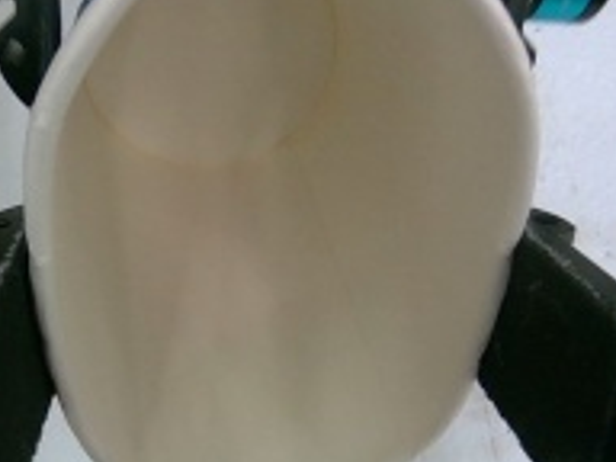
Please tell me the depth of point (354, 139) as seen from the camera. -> It's roughly 139 millimeters from the lens.
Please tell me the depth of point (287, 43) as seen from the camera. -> It's roughly 146 millimeters from the lens.
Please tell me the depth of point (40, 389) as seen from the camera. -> It's roughly 87 millimeters from the lens.
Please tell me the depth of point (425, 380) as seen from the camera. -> It's roughly 107 millimeters from the lens.
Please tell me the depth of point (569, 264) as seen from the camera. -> It's roughly 91 millimeters from the lens.
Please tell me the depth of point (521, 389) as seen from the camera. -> It's roughly 97 millimeters from the lens.
